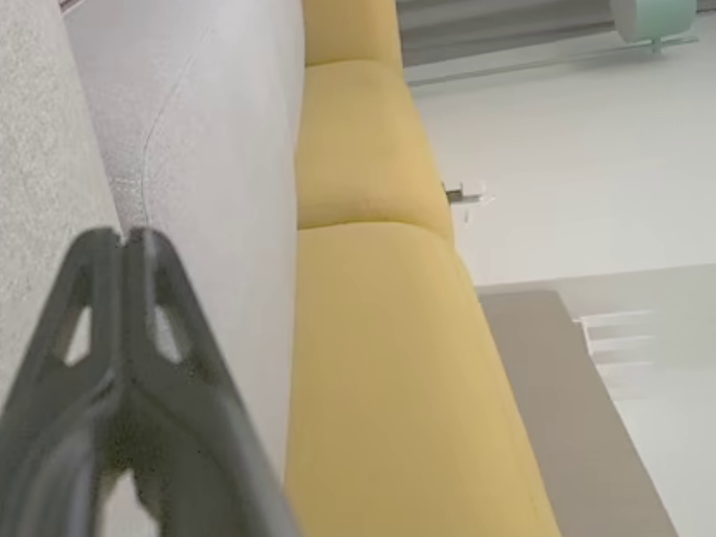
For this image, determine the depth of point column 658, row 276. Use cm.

Close to 214.1 centimeters.

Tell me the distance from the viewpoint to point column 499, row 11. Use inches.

That's 146.6 inches.

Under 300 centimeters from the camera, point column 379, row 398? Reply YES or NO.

YES

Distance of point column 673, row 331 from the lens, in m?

It's about 2.208 meters away.

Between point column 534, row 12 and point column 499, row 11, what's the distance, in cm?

The distance is about 13.7 centimeters.

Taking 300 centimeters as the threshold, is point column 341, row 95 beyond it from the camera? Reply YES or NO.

NO

